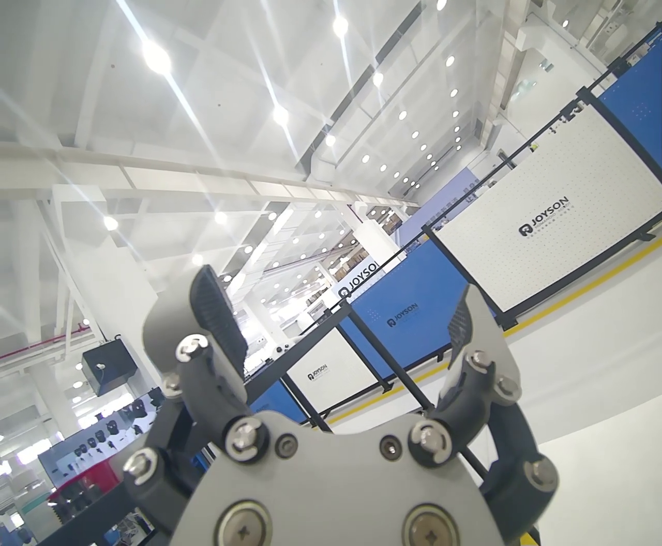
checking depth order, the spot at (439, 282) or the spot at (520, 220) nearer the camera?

The spot at (520, 220).

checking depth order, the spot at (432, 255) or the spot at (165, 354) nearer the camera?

The spot at (165, 354).

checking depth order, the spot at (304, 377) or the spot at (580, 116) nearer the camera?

The spot at (580, 116).

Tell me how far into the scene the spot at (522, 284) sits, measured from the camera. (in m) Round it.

About 2.1 metres.

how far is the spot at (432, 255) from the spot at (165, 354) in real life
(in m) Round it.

About 2.5 metres.

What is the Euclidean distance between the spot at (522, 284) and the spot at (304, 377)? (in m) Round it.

About 2.7 metres.

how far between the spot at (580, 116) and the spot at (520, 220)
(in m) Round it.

About 0.9 metres.

